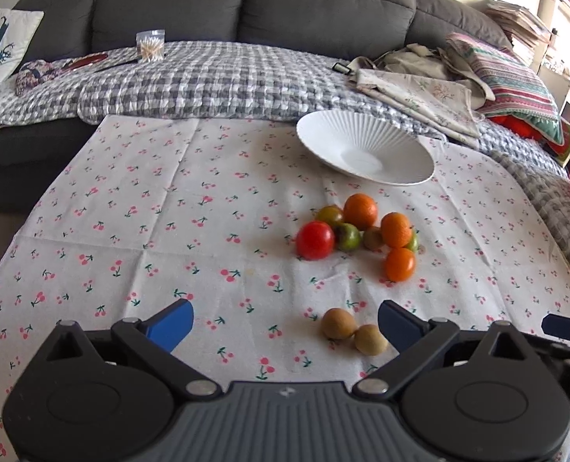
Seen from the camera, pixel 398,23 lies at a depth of 77.4 cm.
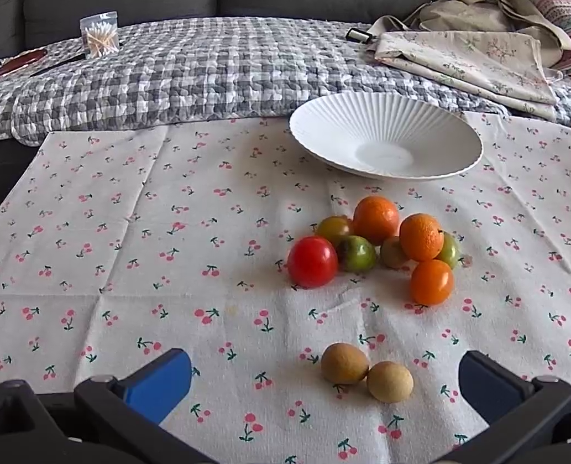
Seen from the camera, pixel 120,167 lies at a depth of 45.5 cm.
